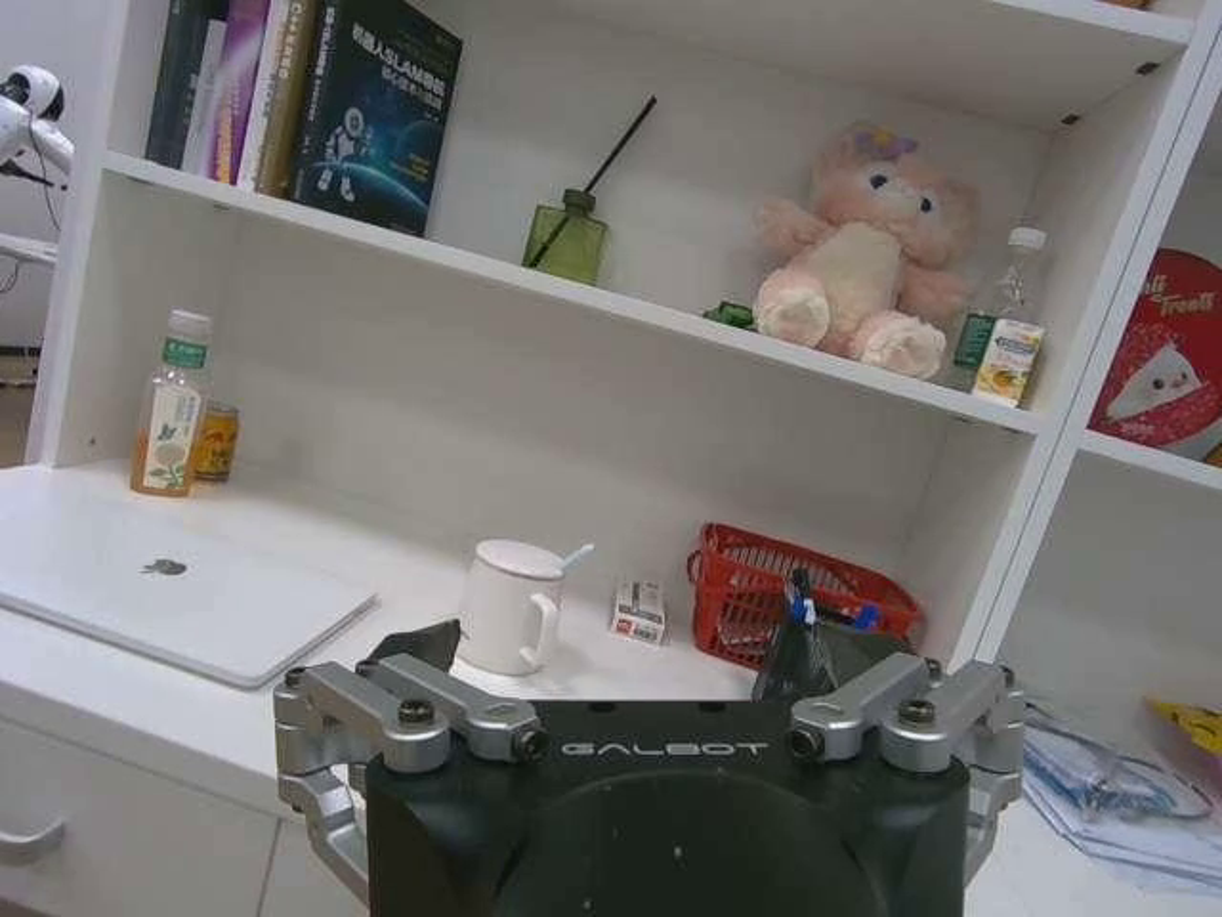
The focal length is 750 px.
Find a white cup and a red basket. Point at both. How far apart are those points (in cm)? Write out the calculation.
White cup: pixel (510, 600), depth ≈ 61.7 cm
Red basket: pixel (739, 581), depth ≈ 77.3 cm
Gap across the image ≈ 21.7 cm
Depth gap = 77.3 - 61.7 = 15.6 cm
Total distance = √(gap across the image² + depth gap²) = √(21.7² + 15.6²) = 26.7 cm
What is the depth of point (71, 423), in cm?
78.8
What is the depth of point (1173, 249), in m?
0.824
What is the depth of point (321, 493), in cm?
95.8
